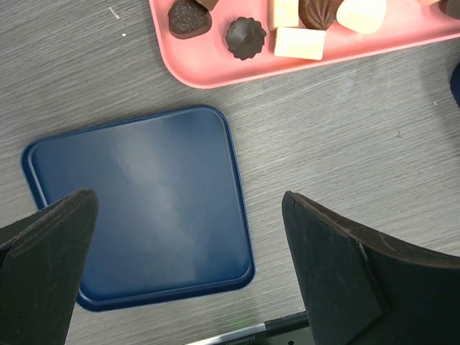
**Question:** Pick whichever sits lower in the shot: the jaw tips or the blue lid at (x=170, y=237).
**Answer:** the blue lid at (x=170, y=237)

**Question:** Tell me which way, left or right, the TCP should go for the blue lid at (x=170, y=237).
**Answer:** left

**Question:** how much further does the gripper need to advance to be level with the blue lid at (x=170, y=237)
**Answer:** 5.9 centimetres

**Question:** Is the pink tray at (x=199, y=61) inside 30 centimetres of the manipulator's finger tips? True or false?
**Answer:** true

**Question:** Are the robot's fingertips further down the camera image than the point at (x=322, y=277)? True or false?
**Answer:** false

